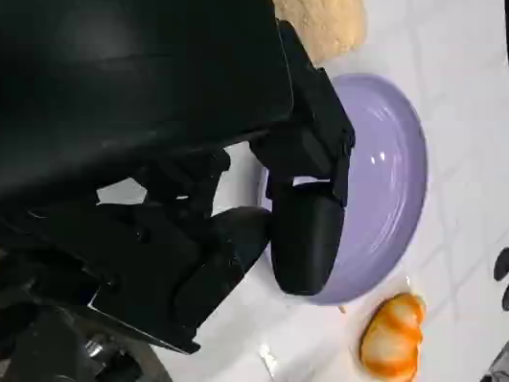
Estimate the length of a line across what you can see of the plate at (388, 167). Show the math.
Physical size ~ 19.4 cm
Edges: (360, 295), (386, 79)
Size in pixels = sqrt((386 - 360)**2 + (295 - 79)**2) = 218 px
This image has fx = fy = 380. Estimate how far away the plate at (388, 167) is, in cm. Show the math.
Depth = focal length * physical size / size in pixels = 380 * 19.4 / 218 = 33.8 cm
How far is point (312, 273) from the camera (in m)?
0.139
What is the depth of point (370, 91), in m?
0.319
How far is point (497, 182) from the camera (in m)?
0.529
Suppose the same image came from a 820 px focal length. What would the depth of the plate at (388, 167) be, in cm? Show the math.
Depth = focal length * physical size / size in pixels = 820 * 19.4 / 218 = 73.0 cm
